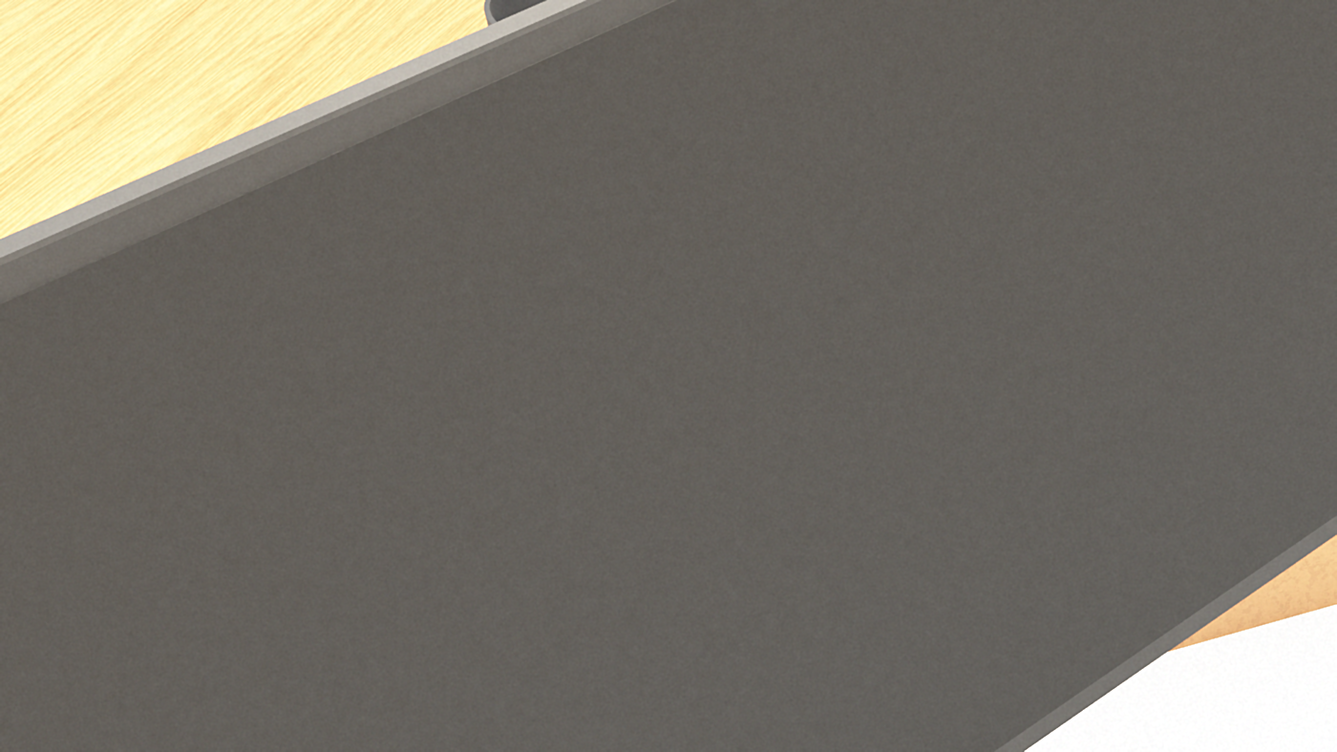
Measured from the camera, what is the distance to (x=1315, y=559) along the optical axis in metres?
1.066

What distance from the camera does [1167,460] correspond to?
2.734ft

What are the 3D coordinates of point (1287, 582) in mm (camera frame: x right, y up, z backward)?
(255, -85, -1068)

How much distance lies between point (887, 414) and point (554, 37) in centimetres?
19.1

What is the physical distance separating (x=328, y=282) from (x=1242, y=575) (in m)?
0.449

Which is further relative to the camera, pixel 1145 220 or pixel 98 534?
pixel 1145 220

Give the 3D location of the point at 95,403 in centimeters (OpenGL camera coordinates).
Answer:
(-11.8, -0.6, -53.4)

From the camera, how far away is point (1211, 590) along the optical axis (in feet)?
2.932

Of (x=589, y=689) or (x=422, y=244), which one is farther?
(x=589, y=689)

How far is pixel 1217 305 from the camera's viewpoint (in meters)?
0.810

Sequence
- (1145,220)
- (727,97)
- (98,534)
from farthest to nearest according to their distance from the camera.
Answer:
(1145,220), (727,97), (98,534)

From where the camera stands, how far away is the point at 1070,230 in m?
0.737

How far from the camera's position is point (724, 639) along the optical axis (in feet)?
2.355

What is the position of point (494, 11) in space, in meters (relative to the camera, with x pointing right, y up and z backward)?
(-0.090, 0.189, -1.348)

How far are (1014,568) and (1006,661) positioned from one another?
1.52 inches

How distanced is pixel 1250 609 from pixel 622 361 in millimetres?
512

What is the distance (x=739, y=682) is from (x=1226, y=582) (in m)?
0.241

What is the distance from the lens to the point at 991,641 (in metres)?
0.813

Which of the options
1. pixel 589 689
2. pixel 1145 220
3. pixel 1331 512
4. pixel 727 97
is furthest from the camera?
pixel 1331 512

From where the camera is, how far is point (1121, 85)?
0.722 meters

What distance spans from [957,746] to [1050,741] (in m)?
0.214

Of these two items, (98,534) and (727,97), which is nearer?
(98,534)

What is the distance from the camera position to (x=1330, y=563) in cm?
107.0
